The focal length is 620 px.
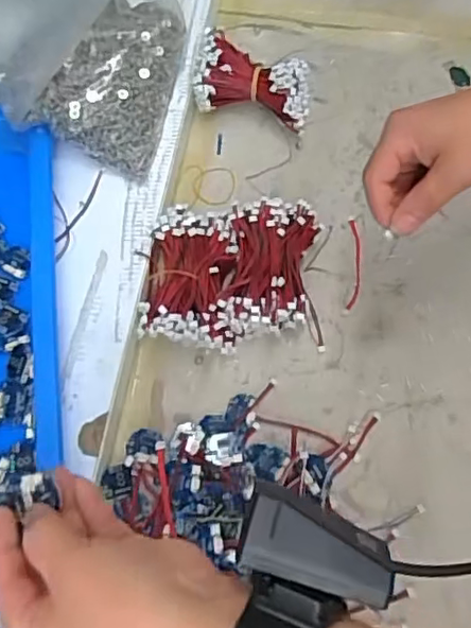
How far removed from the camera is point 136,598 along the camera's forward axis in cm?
29.3

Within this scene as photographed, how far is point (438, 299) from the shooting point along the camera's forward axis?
50.3 centimetres

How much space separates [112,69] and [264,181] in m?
0.160

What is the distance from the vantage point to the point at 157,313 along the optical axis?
479 mm

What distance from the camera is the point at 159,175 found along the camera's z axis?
52.5 cm

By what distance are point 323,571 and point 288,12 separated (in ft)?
1.654

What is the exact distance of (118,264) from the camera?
20.18 inches

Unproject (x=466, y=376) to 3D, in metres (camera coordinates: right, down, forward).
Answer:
(0.184, 0.045, 0.491)

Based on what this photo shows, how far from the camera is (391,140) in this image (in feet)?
1.108

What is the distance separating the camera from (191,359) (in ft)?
1.692

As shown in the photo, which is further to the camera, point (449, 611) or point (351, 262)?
point (351, 262)

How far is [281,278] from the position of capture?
47.8 centimetres

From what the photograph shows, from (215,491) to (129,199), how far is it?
240 millimetres

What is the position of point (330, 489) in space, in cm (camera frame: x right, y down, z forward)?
(7.4, 12.5, 48.6)

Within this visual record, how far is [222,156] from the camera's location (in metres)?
0.551

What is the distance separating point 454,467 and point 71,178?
15.36 inches

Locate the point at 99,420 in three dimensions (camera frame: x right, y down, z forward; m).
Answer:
(-0.099, 0.073, 0.490)

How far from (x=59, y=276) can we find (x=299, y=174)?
22.0 centimetres

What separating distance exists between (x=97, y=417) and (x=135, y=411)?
0.035 meters

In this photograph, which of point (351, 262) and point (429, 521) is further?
point (351, 262)
